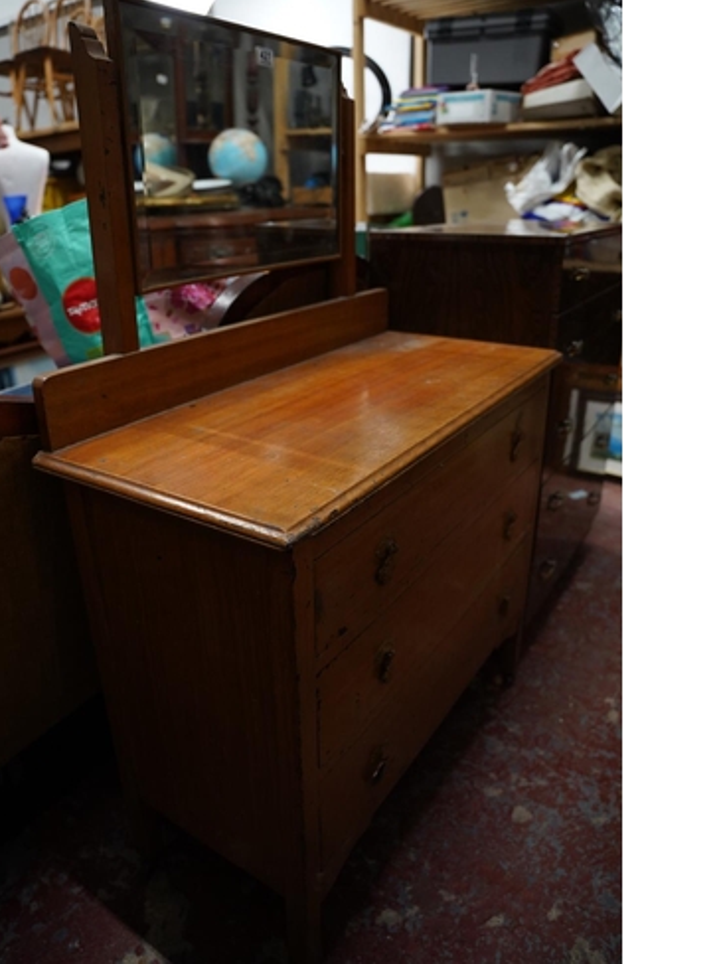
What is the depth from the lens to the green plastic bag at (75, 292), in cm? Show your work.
Opposite edges: (42, 214), (100, 356)
Actual size across the view: about 30.4 cm
Size in the image = sqrt((100 - 42)^2 + (356 - 214)^2) = 153 px
Focal length: about 710 px
Distance = focal length * actual size / size in the image = 710 * 30.4 / 153 = 141.1 cm
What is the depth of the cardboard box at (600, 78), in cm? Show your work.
Opposite edges: (580, 49), (620, 107)
Actual size across the view: about 22.8 cm
Size in the image = sqrt((620 - 580)^2 + (107 - 49)^2) = 70 px
Distance = focal length * actual size / size in the image = 710 * 22.8 / 70 = 231.3 cm
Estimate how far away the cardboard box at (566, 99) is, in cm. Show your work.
Opposite edges: (520, 112), (598, 100)
Actual size across the view: about 26.8 cm
Size in the image = sqrt((598 - 520)^2 + (112 - 100)^2) = 79 px
Distance = focal length * actual size / size in the image = 710 * 26.8 / 79 = 240.9 cm
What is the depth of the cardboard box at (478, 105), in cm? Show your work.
Opposite edges: (435, 108), (519, 105)
Actual size across the view: about 30.6 cm
Size in the image = sqrt((519 - 435)^2 + (108 - 105)^2) = 84 px
Distance = focal length * actual size / size in the image = 710 * 30.6 / 84 = 258.6 cm
